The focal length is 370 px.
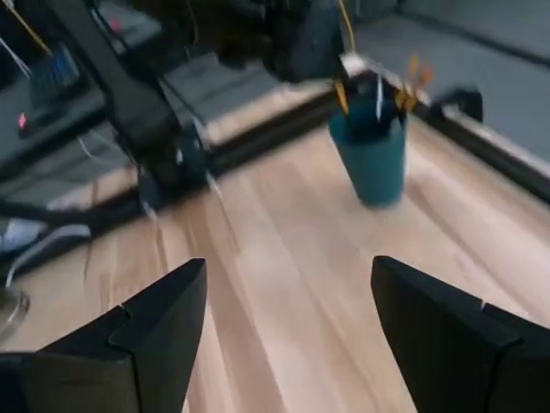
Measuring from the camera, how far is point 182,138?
2.094 feet

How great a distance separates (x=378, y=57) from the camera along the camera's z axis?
250.9cm

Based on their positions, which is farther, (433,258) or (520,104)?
(520,104)

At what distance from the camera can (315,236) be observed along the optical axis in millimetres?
452

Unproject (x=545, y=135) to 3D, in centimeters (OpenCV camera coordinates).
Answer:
(113.6, -29.6, 159.1)

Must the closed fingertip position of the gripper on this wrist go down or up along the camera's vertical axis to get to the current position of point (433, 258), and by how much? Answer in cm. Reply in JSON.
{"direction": "down", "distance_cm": 3.5}

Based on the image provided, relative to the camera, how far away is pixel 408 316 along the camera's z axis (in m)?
0.086

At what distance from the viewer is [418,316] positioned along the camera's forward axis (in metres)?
0.082

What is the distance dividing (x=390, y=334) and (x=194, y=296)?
0.166 ft

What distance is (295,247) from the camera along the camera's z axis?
45.0 centimetres

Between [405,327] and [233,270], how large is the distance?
1.246 ft

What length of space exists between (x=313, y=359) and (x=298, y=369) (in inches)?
0.66

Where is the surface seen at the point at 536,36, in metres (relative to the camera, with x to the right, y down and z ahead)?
(1.454, -0.948, 2.105)

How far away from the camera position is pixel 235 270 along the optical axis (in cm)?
45.4

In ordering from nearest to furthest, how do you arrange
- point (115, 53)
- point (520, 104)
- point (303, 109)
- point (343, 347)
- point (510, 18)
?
point (343, 347)
point (115, 53)
point (303, 109)
point (520, 104)
point (510, 18)

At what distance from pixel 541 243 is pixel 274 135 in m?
0.385

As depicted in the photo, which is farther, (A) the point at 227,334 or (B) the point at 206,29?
(A) the point at 227,334

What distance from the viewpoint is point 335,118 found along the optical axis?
42.2cm

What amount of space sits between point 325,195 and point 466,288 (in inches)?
7.99

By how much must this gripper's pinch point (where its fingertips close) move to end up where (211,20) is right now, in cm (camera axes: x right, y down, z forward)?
(-5.2, -15.2, 15.4)

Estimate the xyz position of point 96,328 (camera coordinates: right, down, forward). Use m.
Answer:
(-0.031, 0.021, 0.063)

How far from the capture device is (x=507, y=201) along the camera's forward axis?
40.3 cm

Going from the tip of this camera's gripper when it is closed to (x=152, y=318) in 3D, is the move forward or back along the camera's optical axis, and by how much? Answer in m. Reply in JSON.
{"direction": "back", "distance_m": 0.042}

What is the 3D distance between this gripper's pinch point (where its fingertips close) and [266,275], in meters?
0.331

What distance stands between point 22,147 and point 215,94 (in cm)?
222.1

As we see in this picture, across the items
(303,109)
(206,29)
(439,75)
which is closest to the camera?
(206,29)

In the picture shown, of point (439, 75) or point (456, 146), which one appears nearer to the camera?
point (456, 146)
